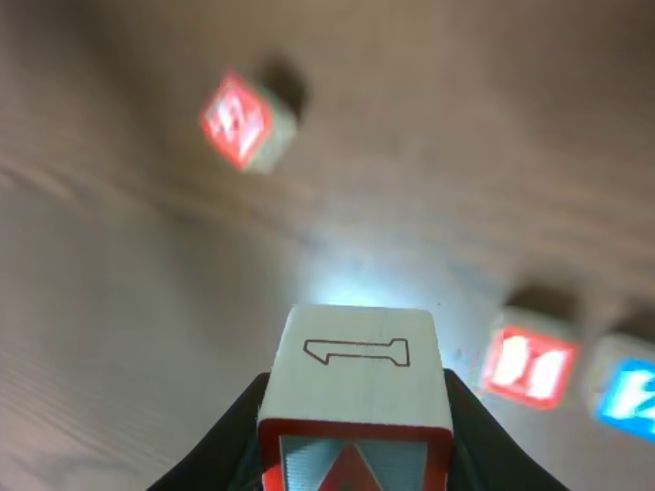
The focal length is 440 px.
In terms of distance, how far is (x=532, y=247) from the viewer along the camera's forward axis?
0.202 meters

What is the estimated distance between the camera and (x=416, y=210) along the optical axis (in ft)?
0.717

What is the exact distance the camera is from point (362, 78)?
219mm

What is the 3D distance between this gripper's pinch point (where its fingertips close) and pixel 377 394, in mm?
24

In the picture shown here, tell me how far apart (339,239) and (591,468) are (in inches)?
6.54

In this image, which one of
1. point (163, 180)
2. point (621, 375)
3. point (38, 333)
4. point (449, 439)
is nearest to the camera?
point (449, 439)

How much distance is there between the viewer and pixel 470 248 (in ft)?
0.696

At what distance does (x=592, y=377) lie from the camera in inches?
7.87

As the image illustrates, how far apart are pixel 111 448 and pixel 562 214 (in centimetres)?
32.7

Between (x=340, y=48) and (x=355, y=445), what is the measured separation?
199 millimetres

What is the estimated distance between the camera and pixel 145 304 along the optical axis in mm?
287

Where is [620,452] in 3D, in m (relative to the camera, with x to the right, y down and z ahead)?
(0.138, 0.097, 0.200)

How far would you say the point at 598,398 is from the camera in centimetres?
17.7

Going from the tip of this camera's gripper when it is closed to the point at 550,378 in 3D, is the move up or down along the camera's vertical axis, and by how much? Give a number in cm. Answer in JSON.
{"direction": "down", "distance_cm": 2.0}

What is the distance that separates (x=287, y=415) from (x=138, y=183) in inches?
9.49

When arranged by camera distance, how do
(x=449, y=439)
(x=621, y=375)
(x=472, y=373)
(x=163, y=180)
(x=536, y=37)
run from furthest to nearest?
(x=163, y=180), (x=472, y=373), (x=536, y=37), (x=621, y=375), (x=449, y=439)

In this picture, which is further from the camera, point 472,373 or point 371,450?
point 472,373

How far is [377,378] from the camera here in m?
0.076

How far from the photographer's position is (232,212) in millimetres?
255

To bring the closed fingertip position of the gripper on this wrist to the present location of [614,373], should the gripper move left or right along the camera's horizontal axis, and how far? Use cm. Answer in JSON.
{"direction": "right", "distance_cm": 11.0}

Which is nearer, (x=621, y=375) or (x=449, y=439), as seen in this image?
(x=449, y=439)

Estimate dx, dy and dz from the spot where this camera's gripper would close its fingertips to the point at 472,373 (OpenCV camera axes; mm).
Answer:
(69, 30, 125)

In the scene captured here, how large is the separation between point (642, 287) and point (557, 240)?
0.040 metres

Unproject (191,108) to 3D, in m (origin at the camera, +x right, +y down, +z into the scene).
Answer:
(-0.077, -0.078, 0.255)

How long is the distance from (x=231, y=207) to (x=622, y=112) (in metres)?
0.198

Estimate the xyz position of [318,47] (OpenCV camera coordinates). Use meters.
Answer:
(-0.004, -0.101, 0.224)

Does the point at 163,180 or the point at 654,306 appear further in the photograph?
the point at 163,180
